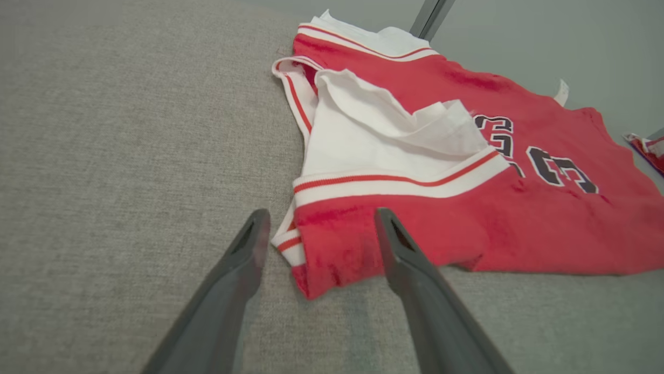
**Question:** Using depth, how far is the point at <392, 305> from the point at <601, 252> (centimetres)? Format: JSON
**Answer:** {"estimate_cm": 17.1}

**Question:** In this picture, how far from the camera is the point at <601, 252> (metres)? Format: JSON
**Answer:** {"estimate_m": 0.184}

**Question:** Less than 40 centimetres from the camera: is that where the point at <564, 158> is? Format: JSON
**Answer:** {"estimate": true}

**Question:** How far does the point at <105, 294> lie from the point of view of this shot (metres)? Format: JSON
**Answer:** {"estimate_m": 0.100}

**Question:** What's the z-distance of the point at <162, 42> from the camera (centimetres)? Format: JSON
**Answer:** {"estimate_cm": 19.4}

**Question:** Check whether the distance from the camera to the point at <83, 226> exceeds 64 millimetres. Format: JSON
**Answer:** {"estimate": true}

